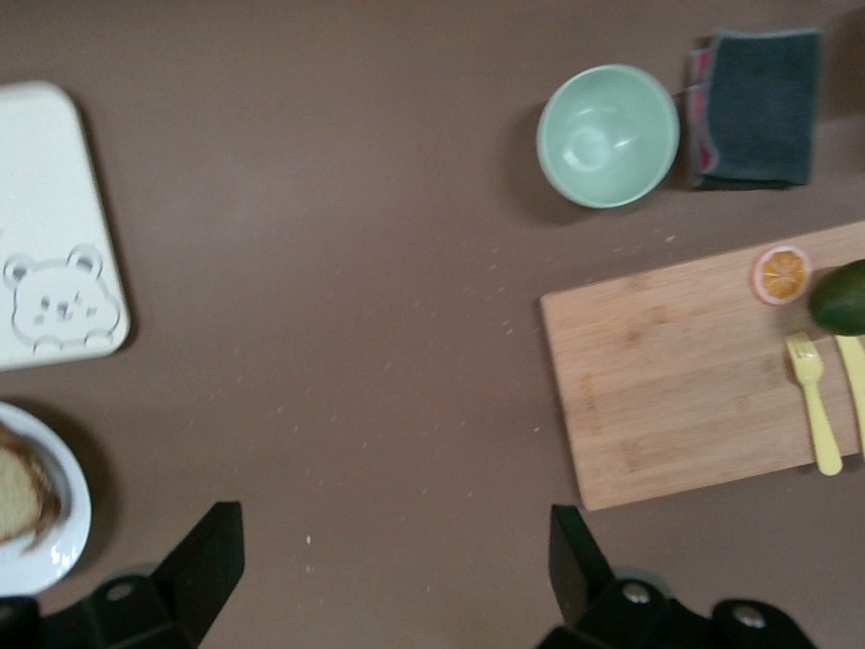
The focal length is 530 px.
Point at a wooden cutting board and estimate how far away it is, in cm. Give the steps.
Position in the image: (680, 392)
Endpoints: (562, 403), (834, 344)
Size in the image = √((834 - 562)² + (403 - 344)²) = 278 px
Physical size ≈ 27.9 cm
Distance from the camera = focal length · physical size / size in the image = 530 · 27.9 / 278 = 53.2 cm
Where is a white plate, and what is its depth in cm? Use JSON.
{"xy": [31, 567], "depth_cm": 57.2}
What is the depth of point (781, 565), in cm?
57.7
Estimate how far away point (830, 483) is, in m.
0.561
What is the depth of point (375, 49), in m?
0.502
